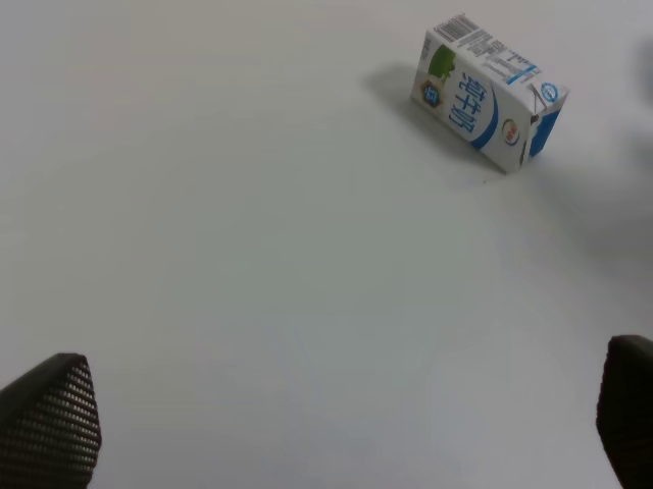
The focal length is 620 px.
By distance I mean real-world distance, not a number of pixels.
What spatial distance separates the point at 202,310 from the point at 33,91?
228 mm

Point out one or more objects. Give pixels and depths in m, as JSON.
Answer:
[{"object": "carton", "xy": [487, 94], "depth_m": 0.433}]

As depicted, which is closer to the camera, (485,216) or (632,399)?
(632,399)

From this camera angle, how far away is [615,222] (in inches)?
17.50

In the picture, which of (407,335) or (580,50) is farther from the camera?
(580,50)

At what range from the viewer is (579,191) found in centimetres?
45.8

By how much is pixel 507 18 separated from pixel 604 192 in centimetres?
19.8

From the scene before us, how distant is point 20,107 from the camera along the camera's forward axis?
1.503ft

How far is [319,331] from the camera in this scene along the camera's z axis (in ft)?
1.24

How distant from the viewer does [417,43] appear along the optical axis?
53.4 cm

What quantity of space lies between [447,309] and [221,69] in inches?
10.31

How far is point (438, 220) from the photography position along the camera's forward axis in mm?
433

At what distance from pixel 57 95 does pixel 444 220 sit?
0.30m

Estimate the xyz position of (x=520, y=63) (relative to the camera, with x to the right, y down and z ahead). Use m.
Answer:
(0.132, -0.126, 0.432)

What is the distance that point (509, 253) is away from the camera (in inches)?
16.64

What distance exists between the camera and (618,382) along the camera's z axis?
0.11 m

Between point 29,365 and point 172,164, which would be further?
point 172,164

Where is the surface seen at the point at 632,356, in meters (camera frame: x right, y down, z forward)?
(0.052, 0.019, 0.108)
